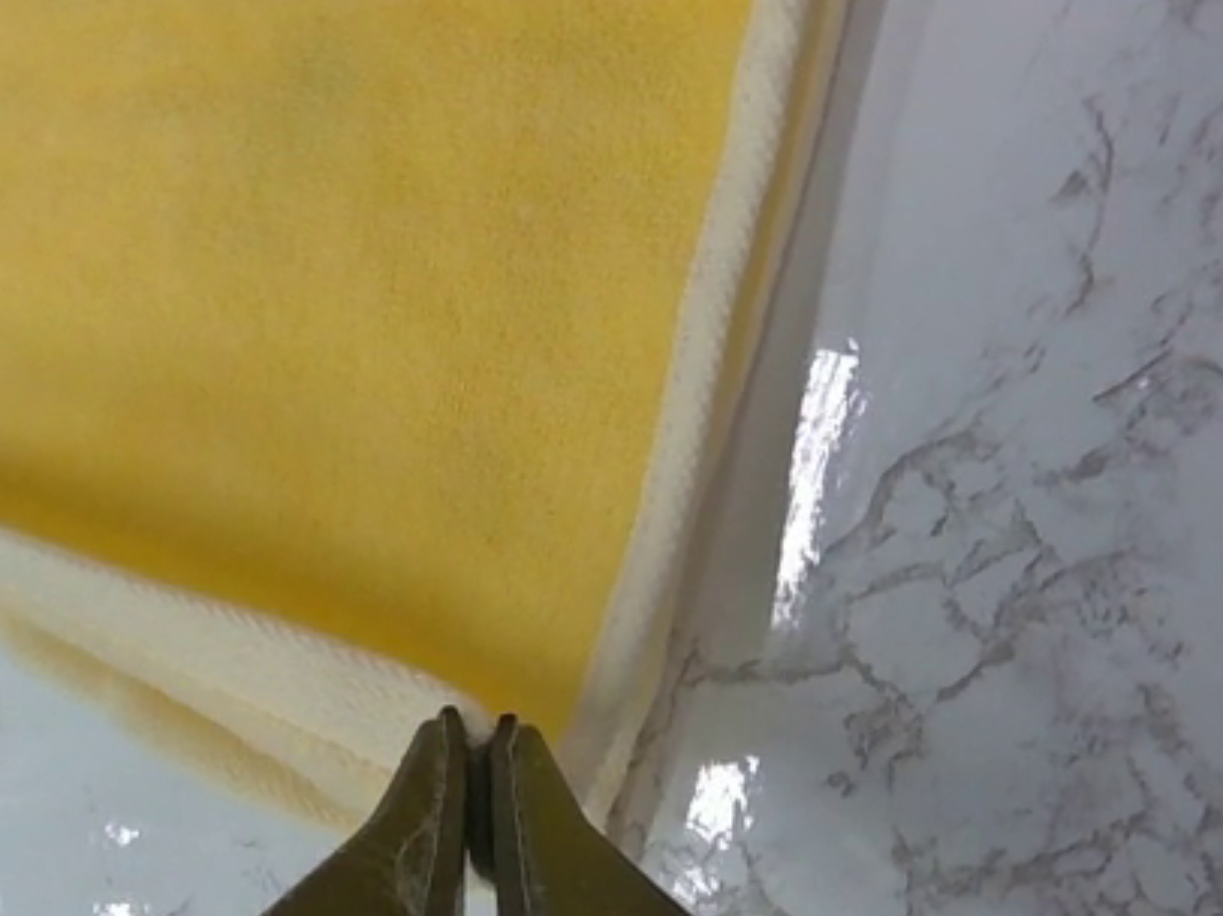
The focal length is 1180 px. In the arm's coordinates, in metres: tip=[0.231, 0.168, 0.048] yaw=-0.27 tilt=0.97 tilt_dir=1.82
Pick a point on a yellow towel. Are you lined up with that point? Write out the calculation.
Yellow towel: at (305, 224)
Going straight down, the gripper lands at: (609, 716)
Offset right in the image ≈ -0.058 m
Offset up in the image ≈ 0.079 m
Image right, in the arm's axes = (cos(yaw), sin(yaw)) = (cos(-0.27), sin(-0.27)) = (0.964, -0.267)
Image up, in the arm's axes = (-sin(yaw), cos(yaw)) = (0.267, 0.964)
Move = offset right × image right + offset up × image up = -0.058 × (0.964, -0.267) + 0.079 × (0.267, 0.964) = (-0.035, 0.092) m
Target = tip + move = (0.231, 0.168) + (-0.035, 0.092) = (0.196, 0.260) m
Length of the move = √((-0.035)² + 0.092²) = 0.098 m
Lined up (within 0.02 m)? 0.098 ≥ 0.02, so no
